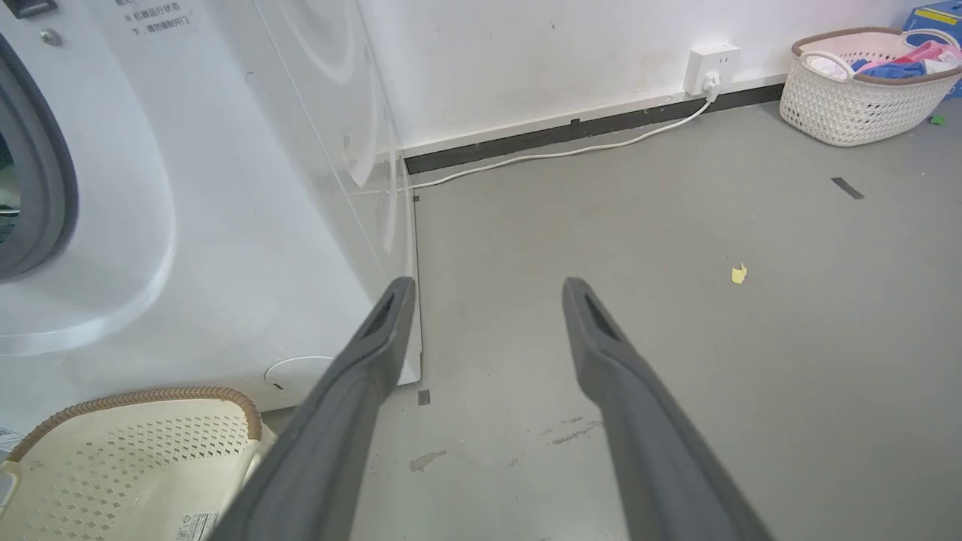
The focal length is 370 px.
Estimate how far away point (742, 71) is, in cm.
79.7
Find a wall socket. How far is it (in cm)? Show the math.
Position in the image: (712, 57)
Edges: (687, 64), (734, 74)
Size in pixels = sqrt((734 - 687)^2 + (74 - 64)^2) = 48 px
Real size ≈ 10.9 cm
Depth = focal length * real size / size in pixels = 370 * 10.9 / 48 = 84.0 cm
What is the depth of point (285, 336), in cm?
40.0
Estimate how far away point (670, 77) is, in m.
0.778
